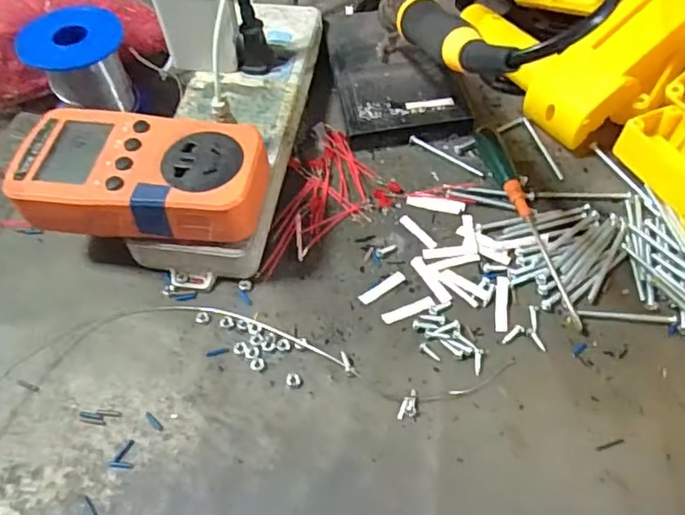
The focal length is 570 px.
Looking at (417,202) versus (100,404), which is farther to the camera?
(417,202)

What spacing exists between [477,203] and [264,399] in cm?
17.5

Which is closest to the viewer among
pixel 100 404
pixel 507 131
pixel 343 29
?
pixel 100 404

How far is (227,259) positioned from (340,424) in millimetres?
108

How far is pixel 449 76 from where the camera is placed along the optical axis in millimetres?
408

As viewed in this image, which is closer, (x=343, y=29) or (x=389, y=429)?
(x=389, y=429)

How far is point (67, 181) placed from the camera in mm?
290

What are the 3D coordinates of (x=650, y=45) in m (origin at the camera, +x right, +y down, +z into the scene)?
(0.193, -0.132, 0.350)

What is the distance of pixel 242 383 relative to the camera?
299 millimetres

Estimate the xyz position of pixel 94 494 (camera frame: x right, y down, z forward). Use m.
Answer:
(-0.116, 0.110, 0.271)

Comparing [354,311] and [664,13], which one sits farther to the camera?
[664,13]

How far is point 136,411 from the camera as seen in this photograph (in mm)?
293

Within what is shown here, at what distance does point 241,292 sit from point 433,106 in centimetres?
18.4

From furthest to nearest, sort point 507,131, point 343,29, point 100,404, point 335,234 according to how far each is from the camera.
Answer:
point 343,29
point 507,131
point 335,234
point 100,404

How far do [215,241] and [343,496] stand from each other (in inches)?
5.57

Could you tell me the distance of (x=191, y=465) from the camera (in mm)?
277

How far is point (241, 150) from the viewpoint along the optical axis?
0.977ft

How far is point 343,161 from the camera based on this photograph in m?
0.379

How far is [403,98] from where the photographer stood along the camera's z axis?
15.61 inches

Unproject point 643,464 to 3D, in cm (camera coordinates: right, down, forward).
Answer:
(14.2, 9.8, 26.9)

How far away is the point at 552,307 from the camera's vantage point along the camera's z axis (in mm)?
316

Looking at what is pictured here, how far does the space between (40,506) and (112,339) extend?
0.085 meters

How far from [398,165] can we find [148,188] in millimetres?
166
